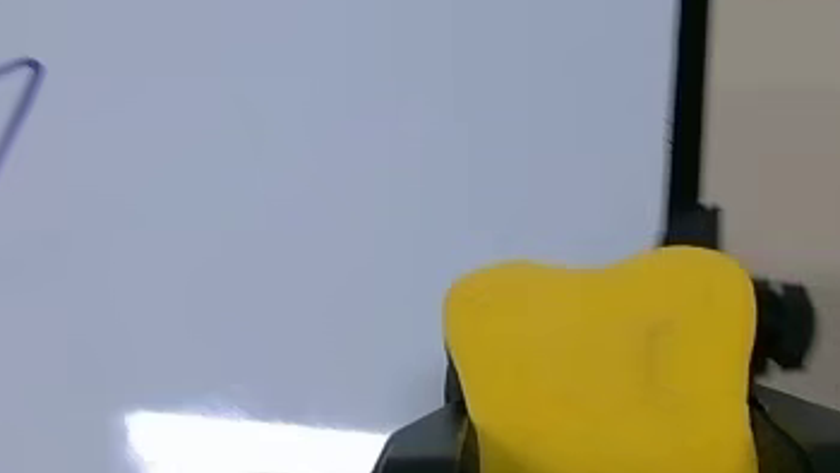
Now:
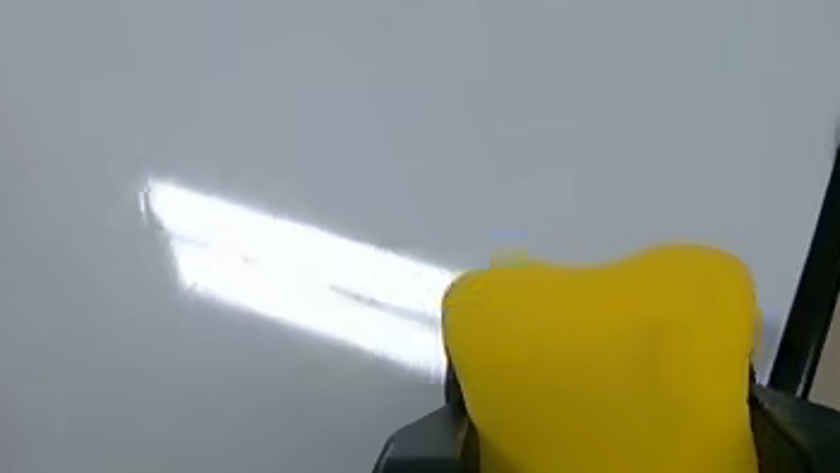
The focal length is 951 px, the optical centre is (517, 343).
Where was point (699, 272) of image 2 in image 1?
moved
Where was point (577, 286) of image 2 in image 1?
moved
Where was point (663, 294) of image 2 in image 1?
moved
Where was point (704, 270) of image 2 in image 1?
moved
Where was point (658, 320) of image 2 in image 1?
moved
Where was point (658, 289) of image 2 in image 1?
moved
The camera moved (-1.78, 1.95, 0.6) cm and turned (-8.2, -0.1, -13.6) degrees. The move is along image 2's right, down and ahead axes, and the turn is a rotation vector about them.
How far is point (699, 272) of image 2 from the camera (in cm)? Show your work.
In image 1: it moved, so can't triangulate
Depth by eye ≈ 10.4 cm
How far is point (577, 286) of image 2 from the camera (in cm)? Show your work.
In image 1: it moved, so can't triangulate
Depth by eye ≈ 10.3 cm
